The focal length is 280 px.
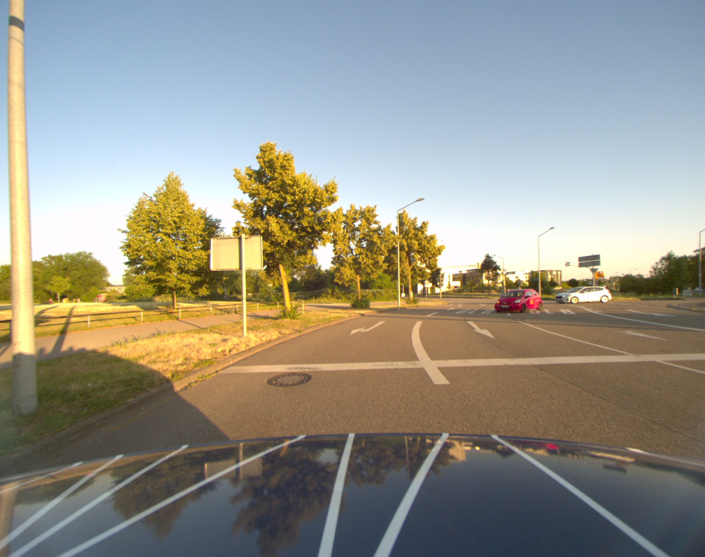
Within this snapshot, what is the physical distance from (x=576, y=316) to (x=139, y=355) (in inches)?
715

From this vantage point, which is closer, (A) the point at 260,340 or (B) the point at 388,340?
(B) the point at 388,340

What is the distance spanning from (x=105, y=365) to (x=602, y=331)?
14.4m

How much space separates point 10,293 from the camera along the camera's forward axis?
3.43 meters

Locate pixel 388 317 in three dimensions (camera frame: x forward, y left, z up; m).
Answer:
(16.65, -2.16, -2.38)

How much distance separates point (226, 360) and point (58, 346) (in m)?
6.66

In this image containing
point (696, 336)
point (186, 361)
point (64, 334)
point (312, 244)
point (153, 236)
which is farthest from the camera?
point (153, 236)

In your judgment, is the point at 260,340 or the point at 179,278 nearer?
the point at 260,340

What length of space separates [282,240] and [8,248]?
391 inches

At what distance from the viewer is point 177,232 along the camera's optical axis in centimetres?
1676

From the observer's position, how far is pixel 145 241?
16.5 meters

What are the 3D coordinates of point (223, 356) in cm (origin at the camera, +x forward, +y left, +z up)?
(703, 332, -201)

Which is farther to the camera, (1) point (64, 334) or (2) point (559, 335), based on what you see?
(1) point (64, 334)

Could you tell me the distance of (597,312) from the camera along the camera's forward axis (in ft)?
50.6

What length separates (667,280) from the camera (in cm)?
4795

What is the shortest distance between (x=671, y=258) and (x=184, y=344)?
2843 inches

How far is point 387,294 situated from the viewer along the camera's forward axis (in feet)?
150

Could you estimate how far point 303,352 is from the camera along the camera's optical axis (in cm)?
773

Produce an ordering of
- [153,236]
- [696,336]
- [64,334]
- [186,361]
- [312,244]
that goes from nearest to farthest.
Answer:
[186,361] < [696,336] < [64,334] < [312,244] < [153,236]

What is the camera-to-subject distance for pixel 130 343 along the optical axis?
8459 mm

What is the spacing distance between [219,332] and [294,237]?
5458 mm

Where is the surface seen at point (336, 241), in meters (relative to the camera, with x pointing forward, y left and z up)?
(22.18, 1.23, 2.91)

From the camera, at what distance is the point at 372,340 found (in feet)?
29.3
